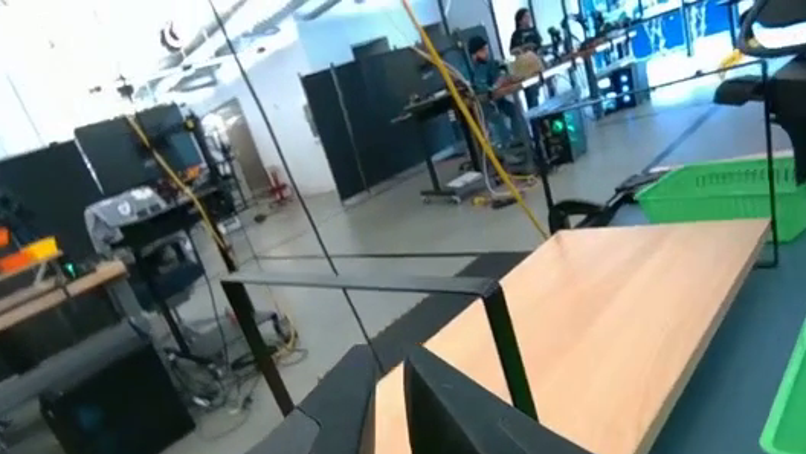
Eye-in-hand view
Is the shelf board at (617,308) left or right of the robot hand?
For the shelf board at (617,308), it's right.

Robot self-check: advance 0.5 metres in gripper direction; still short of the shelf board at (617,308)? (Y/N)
N

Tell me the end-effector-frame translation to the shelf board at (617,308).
It's 0.200 metres to the right, 0.095 metres down and 0.255 metres forward in the gripper's frame.

